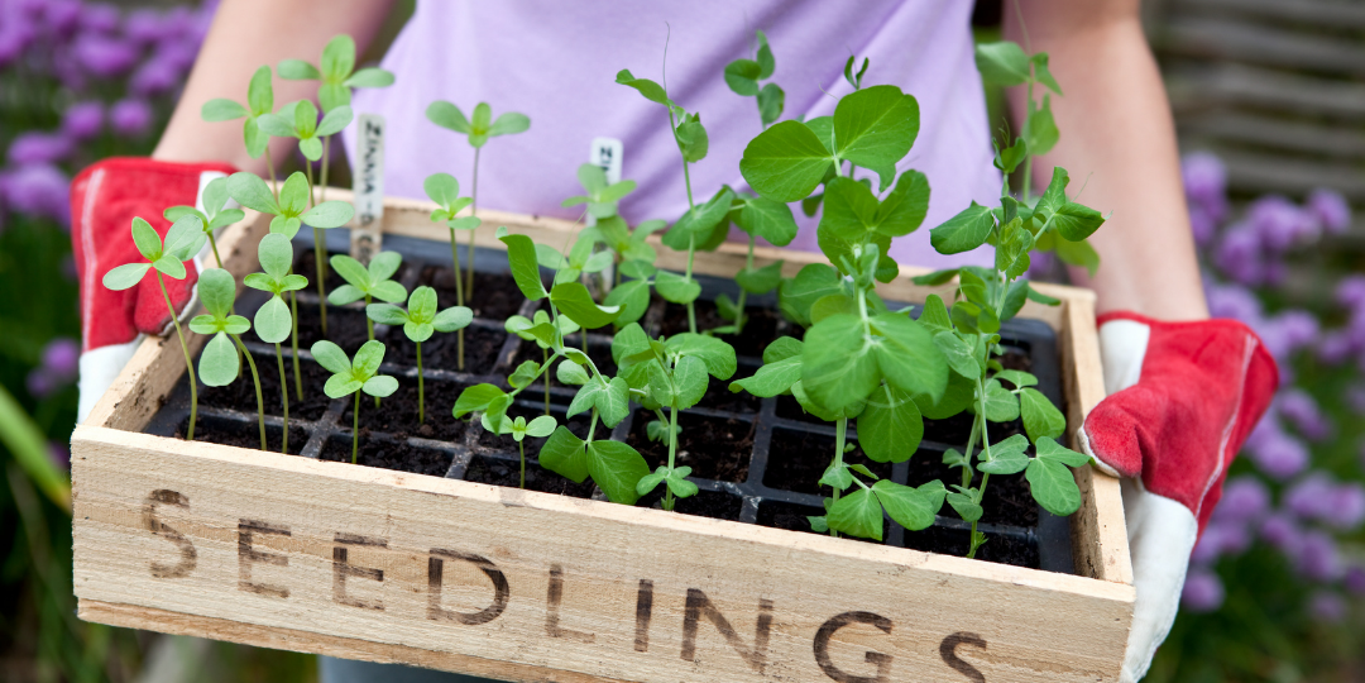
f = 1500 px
closer one? the red gardening glove at (115, 248) / the green leaf at (785, 161)
Use a full sentence.
In the comparison between the red gardening glove at (115, 248) and the green leaf at (785, 161), the closer to the camera is the green leaf.
The thin pale stem at (186, 359) from the black plastic seed tray at (727, 477), distance? Use a full sentence.
Taking depth into account, the thin pale stem at (186, 359) and the black plastic seed tray at (727, 477) are 20.8 cm apart.
Can you see whether the spot at (183, 577) or the spot at (813, 30) is farther from the camera? Use a full sentence.
Between the spot at (183, 577) and the spot at (813, 30), the greater distance from the camera belongs to the spot at (813, 30).
